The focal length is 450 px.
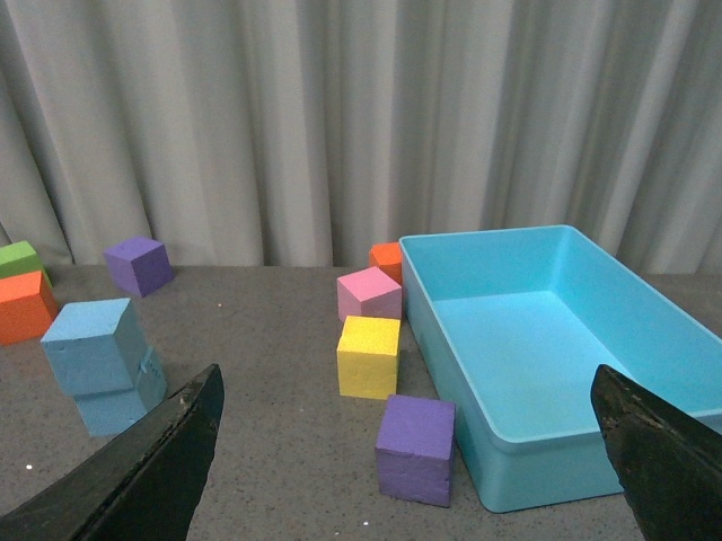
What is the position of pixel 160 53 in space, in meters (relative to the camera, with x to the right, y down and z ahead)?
(-0.256, -0.284, 0.567)

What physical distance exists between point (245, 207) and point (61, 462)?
1.326 feet

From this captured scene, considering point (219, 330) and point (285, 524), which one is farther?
point (219, 330)

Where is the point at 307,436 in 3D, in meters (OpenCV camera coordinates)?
(-0.052, 0.155, 0.432)

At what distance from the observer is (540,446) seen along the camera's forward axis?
0.310 m

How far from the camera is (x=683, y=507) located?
75mm

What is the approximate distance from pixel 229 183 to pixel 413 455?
0.478 m

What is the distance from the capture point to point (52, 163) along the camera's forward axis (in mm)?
659

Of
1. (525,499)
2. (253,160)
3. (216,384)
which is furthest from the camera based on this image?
(253,160)

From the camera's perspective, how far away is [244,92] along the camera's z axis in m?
0.620

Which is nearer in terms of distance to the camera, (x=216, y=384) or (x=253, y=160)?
(x=216, y=384)

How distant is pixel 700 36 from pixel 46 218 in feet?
3.155

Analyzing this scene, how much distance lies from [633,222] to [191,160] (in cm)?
67.9

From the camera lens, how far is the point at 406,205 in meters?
0.708

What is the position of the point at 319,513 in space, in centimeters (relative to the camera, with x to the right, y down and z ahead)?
(-3.4, 19.4, 36.5)

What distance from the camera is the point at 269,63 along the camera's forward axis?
0.594m

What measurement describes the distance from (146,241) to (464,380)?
52.9cm

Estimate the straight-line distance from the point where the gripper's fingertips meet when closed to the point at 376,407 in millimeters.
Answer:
380

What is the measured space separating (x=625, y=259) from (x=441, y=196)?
1.073 ft

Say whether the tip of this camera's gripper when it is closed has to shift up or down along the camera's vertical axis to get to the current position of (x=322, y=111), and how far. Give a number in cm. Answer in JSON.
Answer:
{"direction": "up", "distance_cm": 25.0}

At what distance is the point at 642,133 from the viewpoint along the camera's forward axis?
1.997ft

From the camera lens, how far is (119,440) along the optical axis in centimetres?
7.4

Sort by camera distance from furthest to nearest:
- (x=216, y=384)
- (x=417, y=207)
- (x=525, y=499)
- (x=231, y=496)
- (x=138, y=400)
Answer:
(x=417, y=207), (x=138, y=400), (x=231, y=496), (x=525, y=499), (x=216, y=384)

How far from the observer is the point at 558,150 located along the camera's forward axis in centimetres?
63.1

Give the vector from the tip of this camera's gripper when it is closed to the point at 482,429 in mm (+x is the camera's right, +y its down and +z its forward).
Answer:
(84, 95, 240)

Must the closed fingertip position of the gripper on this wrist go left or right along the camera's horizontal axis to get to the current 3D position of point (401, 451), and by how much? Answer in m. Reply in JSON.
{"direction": "right", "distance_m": 0.022}

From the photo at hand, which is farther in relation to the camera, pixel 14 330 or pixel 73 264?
pixel 73 264
